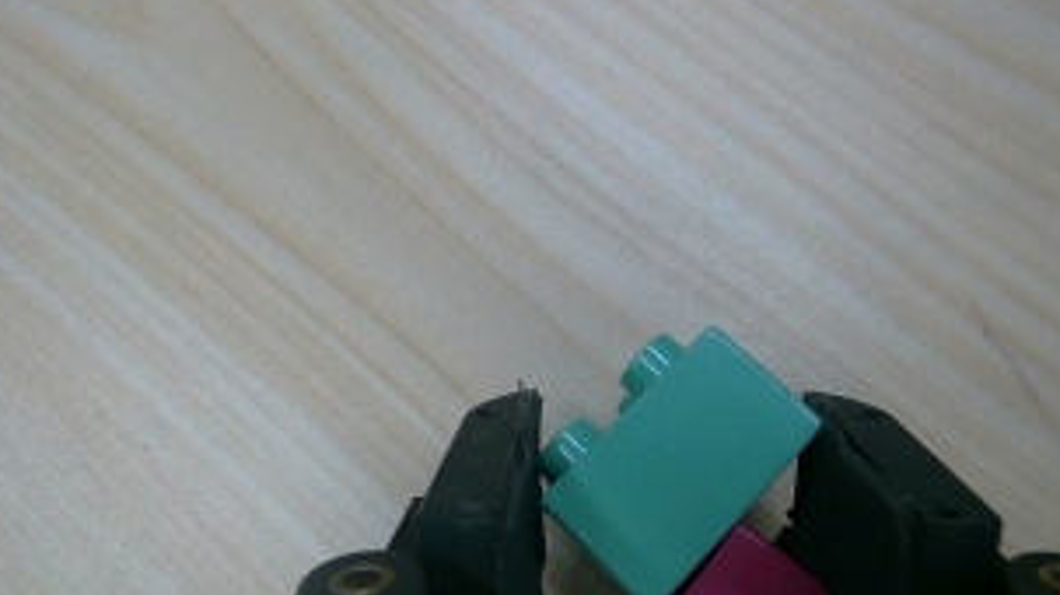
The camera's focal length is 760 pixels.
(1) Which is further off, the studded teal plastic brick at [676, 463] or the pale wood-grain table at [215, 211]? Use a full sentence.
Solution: Checking the studded teal plastic brick at [676, 463] against the pale wood-grain table at [215, 211], the farther from the camera turns out to be the pale wood-grain table.
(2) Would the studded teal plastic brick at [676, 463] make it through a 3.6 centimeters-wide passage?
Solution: yes
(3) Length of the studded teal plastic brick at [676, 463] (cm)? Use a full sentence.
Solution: The overall length of the studded teal plastic brick at [676, 463] works out to 3 centimeters.
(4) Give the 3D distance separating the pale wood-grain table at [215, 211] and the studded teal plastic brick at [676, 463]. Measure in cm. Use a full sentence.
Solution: The 3D distance between the pale wood-grain table at [215, 211] and the studded teal plastic brick at [676, 463] comes to 10 centimeters.
